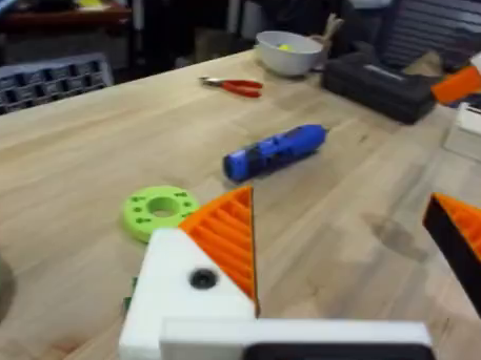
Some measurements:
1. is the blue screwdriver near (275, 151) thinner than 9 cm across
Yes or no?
yes
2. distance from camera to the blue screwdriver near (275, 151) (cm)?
about 55.8 cm
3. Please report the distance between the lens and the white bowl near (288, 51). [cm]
about 83.6 cm
